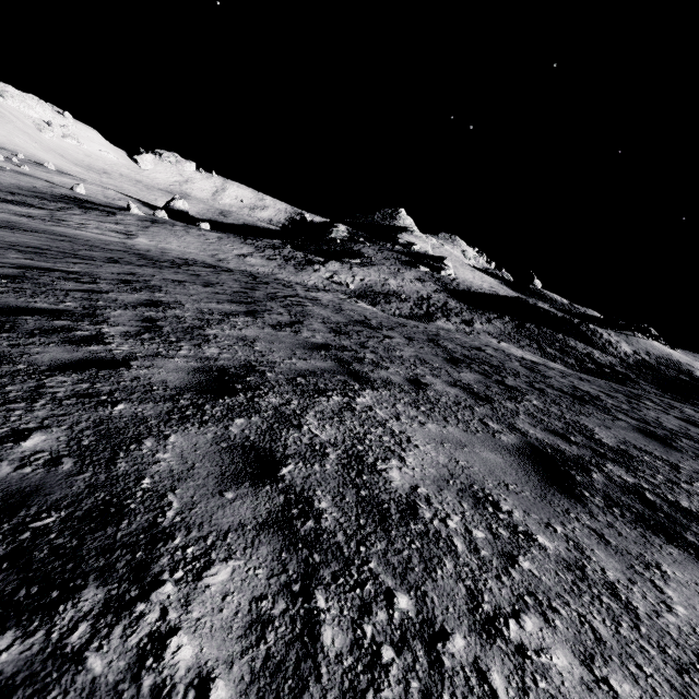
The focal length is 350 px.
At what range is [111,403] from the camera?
224cm

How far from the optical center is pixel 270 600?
3.57 ft

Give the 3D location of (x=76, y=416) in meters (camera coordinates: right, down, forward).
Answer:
(-1.53, 0.38, 1.97)

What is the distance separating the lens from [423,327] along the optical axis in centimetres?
1712

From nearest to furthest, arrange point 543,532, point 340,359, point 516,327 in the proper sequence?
point 543,532
point 340,359
point 516,327

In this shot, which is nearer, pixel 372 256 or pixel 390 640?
pixel 390 640

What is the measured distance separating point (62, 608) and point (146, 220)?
1529 inches

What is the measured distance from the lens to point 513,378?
28.8ft

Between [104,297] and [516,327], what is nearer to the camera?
[104,297]

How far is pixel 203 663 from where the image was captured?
0.86 metres

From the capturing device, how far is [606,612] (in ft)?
4.88

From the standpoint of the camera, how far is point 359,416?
3154mm

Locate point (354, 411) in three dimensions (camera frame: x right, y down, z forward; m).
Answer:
(0.05, 0.58, 3.27)

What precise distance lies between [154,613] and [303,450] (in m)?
1.24

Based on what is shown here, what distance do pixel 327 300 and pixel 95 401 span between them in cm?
1536

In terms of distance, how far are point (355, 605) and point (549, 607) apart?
0.85 m

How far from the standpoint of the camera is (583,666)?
1.18 metres

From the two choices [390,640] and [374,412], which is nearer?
[390,640]

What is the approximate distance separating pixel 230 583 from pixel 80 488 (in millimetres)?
765

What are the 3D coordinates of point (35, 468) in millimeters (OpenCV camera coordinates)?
(-1300, 491, 1447)

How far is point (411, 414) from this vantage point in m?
3.73

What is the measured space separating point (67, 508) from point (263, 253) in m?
33.1

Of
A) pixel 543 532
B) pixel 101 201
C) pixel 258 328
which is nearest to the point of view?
pixel 543 532
